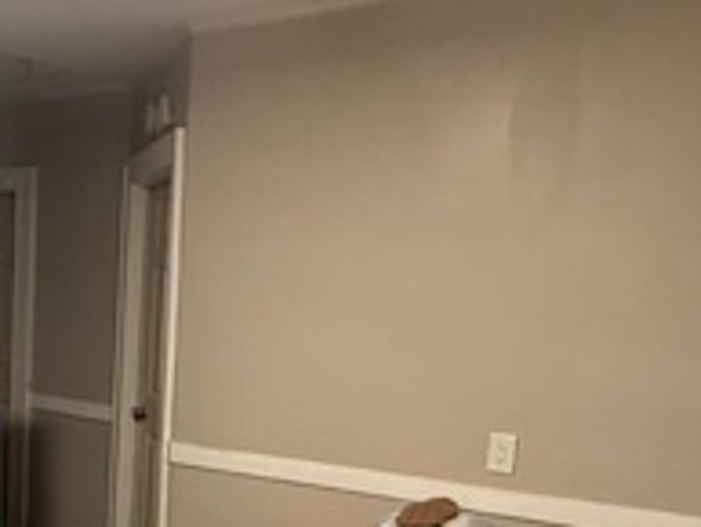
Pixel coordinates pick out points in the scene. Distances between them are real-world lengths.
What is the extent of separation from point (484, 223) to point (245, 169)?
842mm

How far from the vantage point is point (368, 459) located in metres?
3.10

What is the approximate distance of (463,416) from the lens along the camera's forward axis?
301 cm

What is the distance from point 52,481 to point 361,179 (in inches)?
95.3

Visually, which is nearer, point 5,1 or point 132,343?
point 5,1

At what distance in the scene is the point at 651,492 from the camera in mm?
2812

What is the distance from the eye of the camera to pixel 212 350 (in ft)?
11.0

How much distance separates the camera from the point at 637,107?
2902 millimetres

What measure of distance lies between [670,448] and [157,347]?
2.16 m

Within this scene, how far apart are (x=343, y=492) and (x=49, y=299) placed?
211 cm

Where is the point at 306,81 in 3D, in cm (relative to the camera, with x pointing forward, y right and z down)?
(327, -18, -58)

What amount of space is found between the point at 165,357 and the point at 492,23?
5.00 ft

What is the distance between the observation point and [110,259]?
4.32 meters

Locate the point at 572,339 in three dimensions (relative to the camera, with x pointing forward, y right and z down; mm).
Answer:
(2916, 587, 236)

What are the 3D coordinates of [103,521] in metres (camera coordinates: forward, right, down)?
(4.32, -1.19, 1.25)

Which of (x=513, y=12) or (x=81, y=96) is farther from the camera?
(x=81, y=96)

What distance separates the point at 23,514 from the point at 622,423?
10.1ft

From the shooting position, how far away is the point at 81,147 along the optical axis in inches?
174

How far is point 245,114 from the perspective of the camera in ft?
11.0

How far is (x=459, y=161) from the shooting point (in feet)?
10.0

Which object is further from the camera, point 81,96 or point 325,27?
point 81,96
